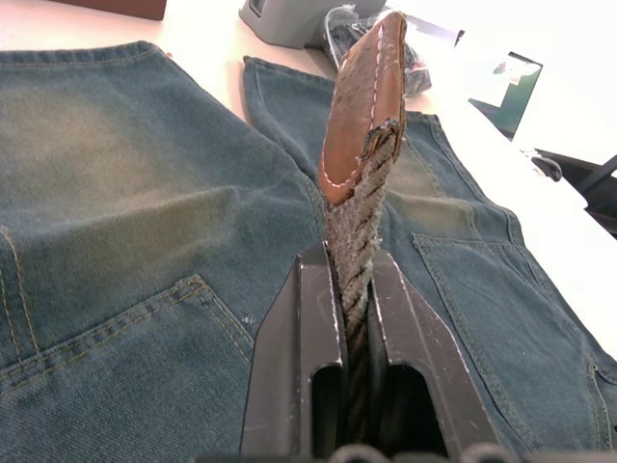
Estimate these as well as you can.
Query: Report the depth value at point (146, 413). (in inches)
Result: Its depth is about 6.4 inches.
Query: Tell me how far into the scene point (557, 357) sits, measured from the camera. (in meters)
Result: Somewhere near 0.308 meters.
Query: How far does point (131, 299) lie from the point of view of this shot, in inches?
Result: Estimated at 7.6 inches.
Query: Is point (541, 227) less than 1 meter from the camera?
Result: yep
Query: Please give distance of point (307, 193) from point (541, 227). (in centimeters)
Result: 35.6 centimeters
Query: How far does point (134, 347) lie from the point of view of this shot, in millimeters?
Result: Estimated at 176 millimeters.
